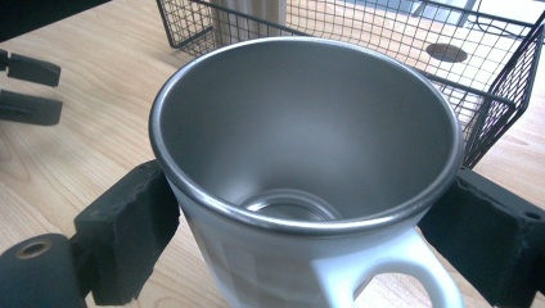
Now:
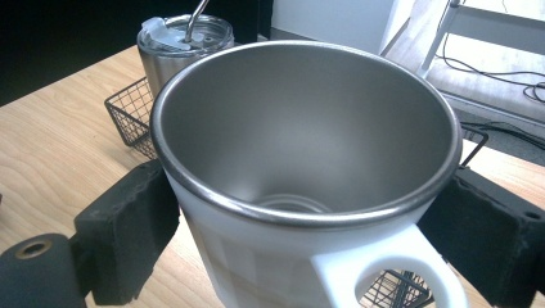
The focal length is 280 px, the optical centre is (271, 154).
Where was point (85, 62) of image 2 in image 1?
hidden
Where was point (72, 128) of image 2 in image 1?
[116, 39]
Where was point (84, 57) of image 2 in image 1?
hidden
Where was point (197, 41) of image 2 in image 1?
out of view
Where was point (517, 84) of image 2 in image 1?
out of view
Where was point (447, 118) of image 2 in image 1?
moved
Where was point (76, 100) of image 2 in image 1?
[117, 19]
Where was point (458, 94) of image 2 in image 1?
hidden
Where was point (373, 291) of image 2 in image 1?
hidden
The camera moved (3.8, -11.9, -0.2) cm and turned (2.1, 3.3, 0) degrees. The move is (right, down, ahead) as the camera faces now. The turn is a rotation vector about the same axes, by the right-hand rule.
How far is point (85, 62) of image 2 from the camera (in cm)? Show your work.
Match in image 1: hidden, so can't triangulate
Depth ~ 101.7 cm
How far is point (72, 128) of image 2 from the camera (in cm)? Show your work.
Match in image 1: (116, 39)
Lens distortion: small
Corrected for the turn = (116, 39) rotated by (-2.1, -3.3, 0) degrees = (97, 47)
Disparity in y = 47 - 128 = -81 px
Pixels from centre = 47 - 154 = -107 px
Depth = (focal length * move down - pixels from centre * move ahead) / disparity = (280 * (-11.9) - (-107) * (-0.2)) / (-81) = (-3332 - 21.4) / (-81) = -3353.4 / (-81) = 41.4 cm
